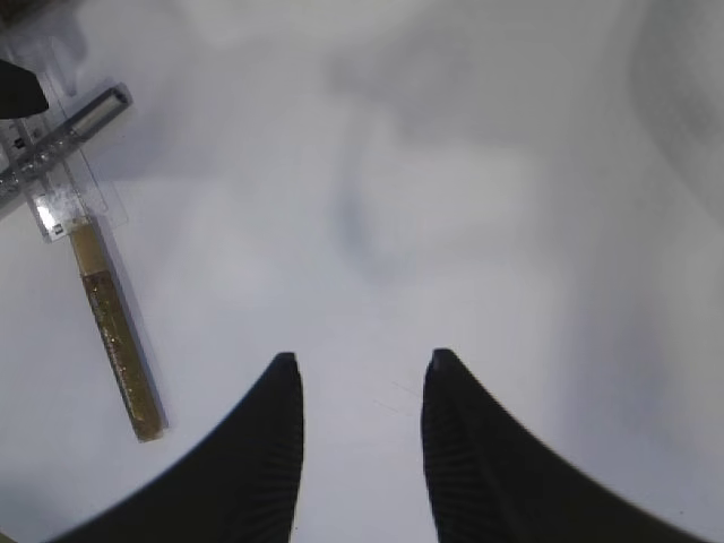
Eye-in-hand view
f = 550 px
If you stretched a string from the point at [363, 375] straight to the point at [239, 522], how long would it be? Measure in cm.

24.1 centimetres

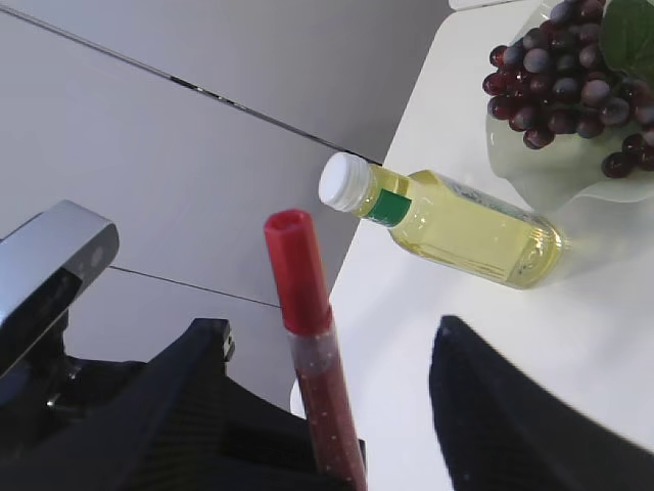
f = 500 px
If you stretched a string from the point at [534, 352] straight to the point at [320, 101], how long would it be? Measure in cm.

72.9 centimetres

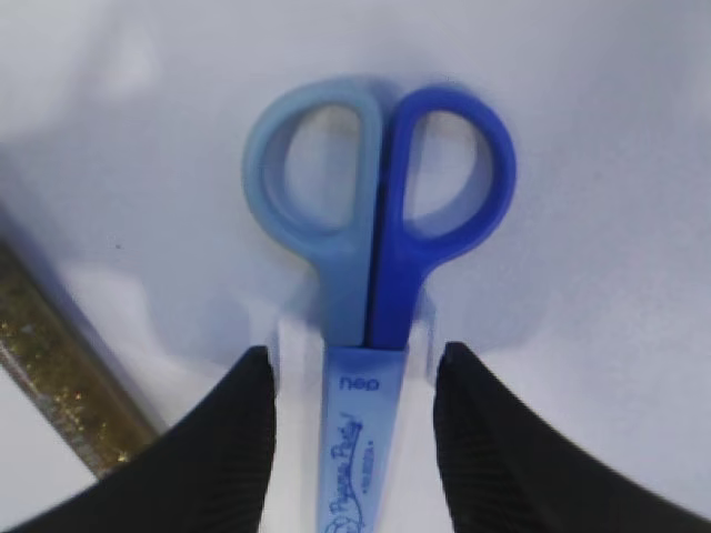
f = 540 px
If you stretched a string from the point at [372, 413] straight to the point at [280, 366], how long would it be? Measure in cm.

2.3 centimetres

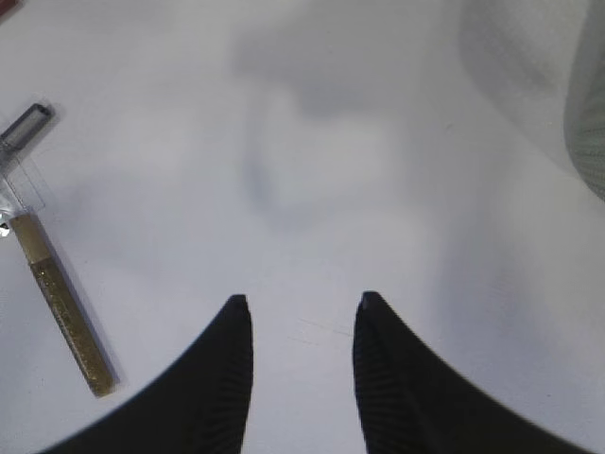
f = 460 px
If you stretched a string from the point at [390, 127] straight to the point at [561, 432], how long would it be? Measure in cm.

21.9 centimetres

